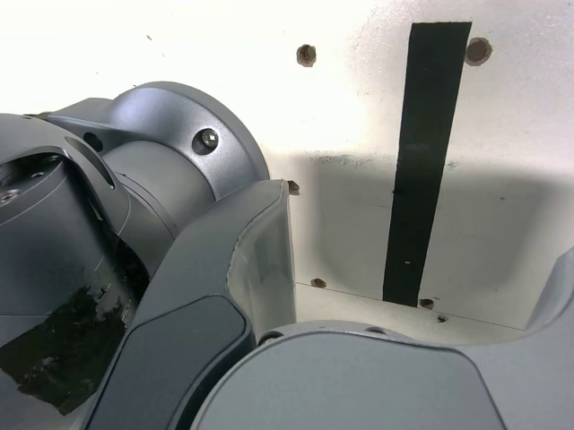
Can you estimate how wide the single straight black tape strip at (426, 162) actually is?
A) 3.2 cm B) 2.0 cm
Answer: B) 2.0 cm
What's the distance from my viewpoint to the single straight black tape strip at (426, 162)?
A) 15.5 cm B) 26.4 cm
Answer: A) 15.5 cm
